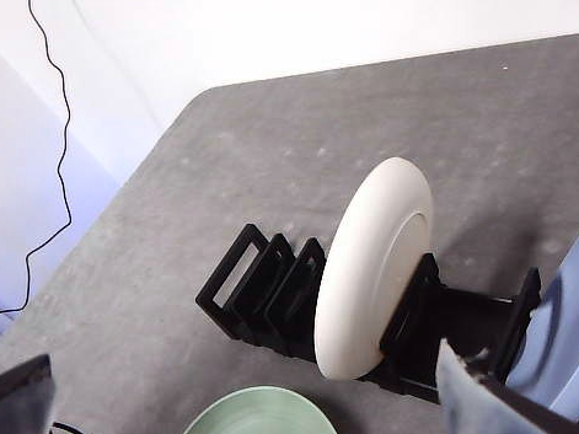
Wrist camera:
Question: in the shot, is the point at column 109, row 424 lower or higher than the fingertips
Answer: lower

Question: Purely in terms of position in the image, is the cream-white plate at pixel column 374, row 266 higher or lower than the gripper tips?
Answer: higher

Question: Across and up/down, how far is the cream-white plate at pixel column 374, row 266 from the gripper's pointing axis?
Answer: right: 90mm; down: 75mm

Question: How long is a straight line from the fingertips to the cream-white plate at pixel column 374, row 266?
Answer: approx. 285mm

